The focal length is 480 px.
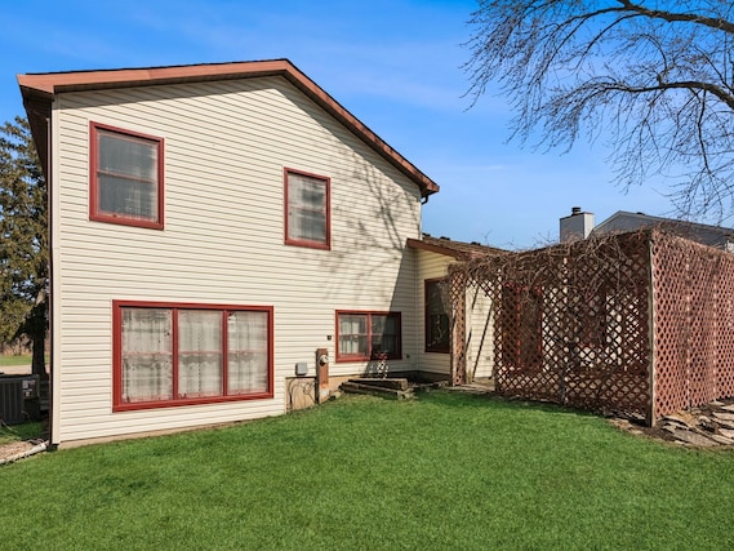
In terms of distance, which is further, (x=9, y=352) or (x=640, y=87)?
(x=9, y=352)

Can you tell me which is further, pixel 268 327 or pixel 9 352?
pixel 9 352

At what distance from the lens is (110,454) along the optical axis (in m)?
6.94

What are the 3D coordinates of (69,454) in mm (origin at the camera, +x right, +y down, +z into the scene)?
(-4393, 2644, 7073)

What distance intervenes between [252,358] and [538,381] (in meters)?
5.63

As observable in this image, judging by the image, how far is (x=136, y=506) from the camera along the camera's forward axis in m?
5.05

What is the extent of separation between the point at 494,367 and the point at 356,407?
304 centimetres

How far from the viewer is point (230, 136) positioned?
9598mm

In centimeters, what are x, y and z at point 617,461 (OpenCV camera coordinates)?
(307, 228, 589)

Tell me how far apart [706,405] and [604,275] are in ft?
10.8

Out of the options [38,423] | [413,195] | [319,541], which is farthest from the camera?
[413,195]

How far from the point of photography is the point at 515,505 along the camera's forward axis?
4.76 m

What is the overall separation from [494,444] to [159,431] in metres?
5.63

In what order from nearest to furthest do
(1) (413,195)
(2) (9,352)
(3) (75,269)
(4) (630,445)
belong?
(4) (630,445), (3) (75,269), (1) (413,195), (2) (9,352)

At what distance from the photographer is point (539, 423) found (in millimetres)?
7519

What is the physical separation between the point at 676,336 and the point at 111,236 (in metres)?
9.69

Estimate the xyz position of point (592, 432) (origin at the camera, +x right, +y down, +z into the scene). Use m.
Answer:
(3.27, 2.28, 6.97)

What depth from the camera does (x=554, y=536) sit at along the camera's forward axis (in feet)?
13.6

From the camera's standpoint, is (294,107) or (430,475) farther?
(294,107)

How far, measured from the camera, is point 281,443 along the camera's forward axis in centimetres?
719

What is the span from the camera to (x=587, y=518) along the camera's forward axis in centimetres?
447

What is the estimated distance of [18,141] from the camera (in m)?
19.4

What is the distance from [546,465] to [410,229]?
7982 mm
